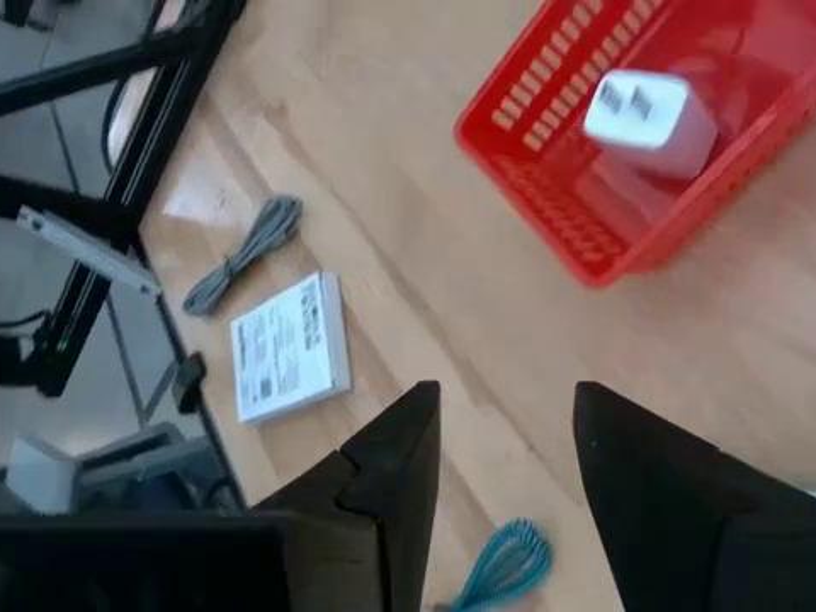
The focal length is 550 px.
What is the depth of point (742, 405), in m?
0.23
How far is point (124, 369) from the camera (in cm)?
259.9
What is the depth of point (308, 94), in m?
0.44
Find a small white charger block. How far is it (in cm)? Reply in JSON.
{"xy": [648, 118], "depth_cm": 21.3}
